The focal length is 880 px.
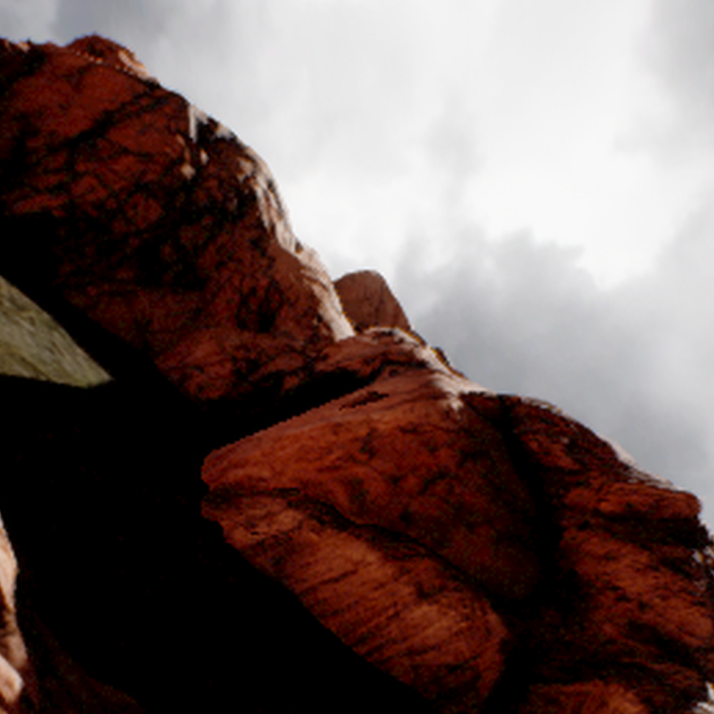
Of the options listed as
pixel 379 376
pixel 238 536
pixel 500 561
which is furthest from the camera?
pixel 379 376

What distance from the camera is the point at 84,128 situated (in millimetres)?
35182

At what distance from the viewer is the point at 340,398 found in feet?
82.8

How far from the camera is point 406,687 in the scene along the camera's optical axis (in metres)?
17.6

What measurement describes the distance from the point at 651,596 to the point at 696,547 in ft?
8.12

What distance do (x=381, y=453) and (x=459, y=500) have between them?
2030mm

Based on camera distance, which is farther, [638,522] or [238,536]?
[638,522]

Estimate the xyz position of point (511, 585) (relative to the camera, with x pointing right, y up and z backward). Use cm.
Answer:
(355, -537, -1991)

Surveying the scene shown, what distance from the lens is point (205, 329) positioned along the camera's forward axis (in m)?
33.3

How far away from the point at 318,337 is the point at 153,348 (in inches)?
243

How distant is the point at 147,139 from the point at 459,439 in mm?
21363

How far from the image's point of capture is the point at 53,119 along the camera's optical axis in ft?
115

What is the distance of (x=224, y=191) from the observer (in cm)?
3663

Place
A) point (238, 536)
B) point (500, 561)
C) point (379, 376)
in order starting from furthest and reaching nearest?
point (379, 376)
point (500, 561)
point (238, 536)

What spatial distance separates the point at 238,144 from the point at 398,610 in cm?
2703

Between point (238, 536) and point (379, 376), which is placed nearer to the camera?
point (238, 536)

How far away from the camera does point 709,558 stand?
20981mm

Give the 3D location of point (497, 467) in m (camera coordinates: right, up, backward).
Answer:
(3.23, -2.70, -20.45)

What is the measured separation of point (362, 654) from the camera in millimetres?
17625

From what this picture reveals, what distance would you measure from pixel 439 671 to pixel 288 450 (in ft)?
20.9

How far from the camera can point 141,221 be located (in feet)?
110

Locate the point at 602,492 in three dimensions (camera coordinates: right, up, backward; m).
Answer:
(5.65, -3.28, -20.54)
